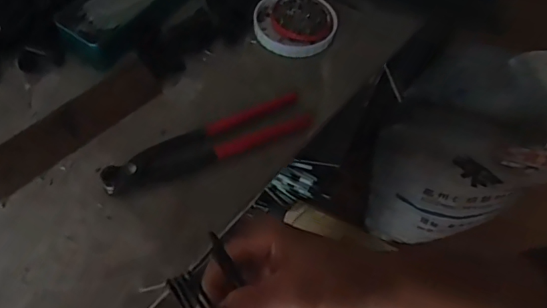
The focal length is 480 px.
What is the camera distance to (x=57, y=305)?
1.155 feet

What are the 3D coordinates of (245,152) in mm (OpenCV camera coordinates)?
(-26, -2, 432)

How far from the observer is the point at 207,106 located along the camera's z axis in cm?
47.7

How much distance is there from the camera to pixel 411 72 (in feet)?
3.531

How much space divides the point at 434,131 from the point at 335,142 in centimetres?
22.5

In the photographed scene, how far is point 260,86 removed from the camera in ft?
1.620

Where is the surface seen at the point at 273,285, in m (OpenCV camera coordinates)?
(-0.001, 0.086, 0.319)

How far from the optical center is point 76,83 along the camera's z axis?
472 millimetres

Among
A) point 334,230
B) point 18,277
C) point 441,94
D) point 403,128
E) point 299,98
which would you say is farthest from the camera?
point 334,230

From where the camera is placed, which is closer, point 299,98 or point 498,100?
point 299,98

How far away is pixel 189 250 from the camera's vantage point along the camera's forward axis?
15.36 inches

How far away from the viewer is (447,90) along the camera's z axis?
1143 millimetres

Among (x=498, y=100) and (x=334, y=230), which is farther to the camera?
(x=334, y=230)

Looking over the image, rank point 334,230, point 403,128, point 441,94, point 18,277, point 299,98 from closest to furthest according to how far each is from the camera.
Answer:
1. point 18,277
2. point 299,98
3. point 403,128
4. point 441,94
5. point 334,230

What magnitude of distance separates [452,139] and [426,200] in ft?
0.734

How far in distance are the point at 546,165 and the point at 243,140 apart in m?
0.686

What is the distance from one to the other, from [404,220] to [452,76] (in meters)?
0.370

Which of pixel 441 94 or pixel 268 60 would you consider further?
pixel 441 94

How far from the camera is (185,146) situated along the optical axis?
42.6cm

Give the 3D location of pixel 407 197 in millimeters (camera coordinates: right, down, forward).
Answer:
(313, 101, 1177)

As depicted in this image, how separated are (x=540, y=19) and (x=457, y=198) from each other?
0.442 m

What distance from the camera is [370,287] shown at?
0.337m

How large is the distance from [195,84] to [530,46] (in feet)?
2.192
